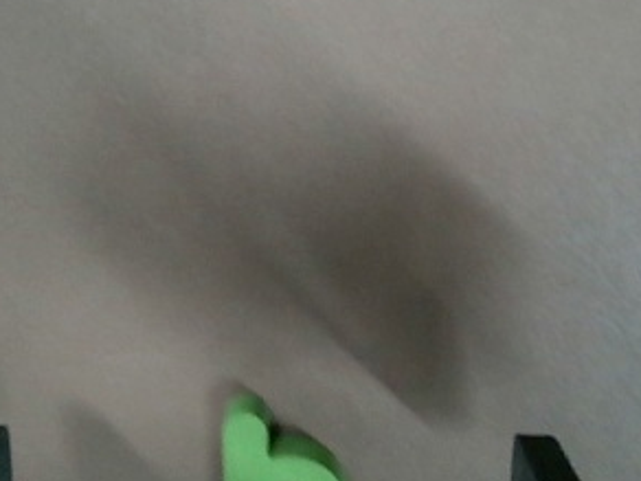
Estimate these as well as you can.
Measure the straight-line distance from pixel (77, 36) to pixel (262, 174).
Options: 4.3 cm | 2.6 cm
4.3 cm

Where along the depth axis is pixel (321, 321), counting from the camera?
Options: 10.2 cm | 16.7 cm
16.7 cm

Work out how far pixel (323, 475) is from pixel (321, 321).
2.9 cm

